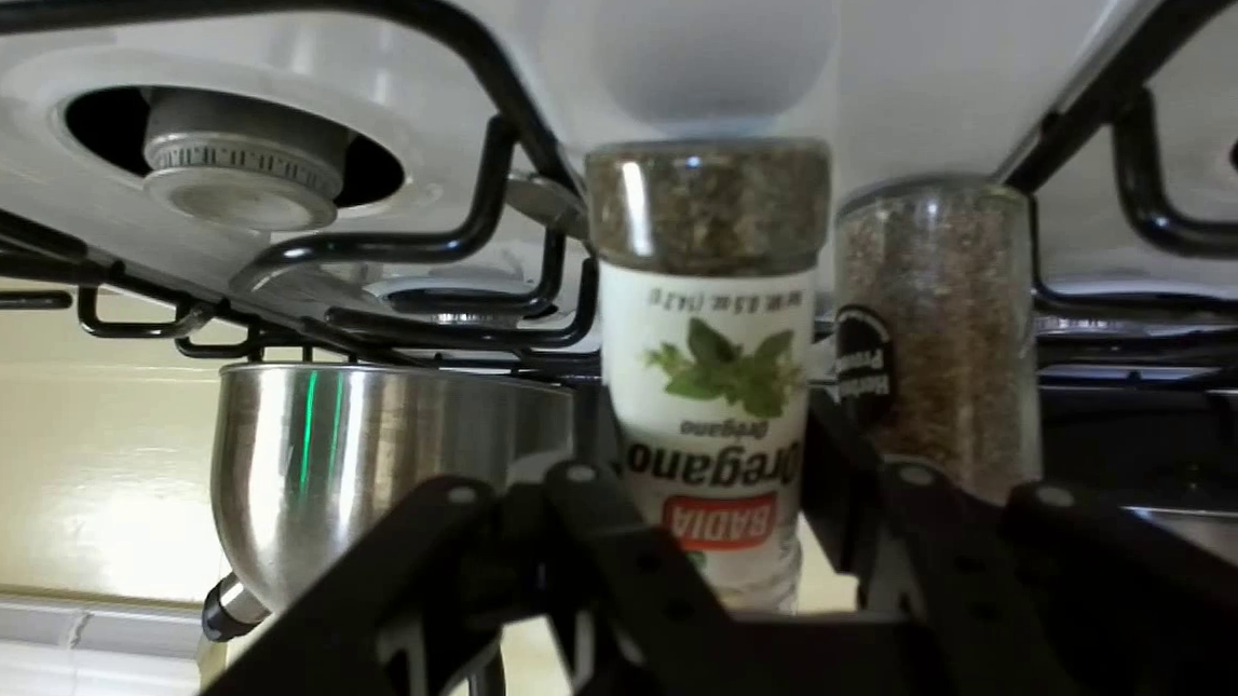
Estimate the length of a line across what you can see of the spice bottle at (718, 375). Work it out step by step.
True size ≈ 3.6 cm
Endpoints: (603, 375), (804, 375)
Apparent size = 804 - 603 = 201 px
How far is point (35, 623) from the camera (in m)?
0.922
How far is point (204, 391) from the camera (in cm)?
99.3
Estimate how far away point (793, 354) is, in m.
0.136
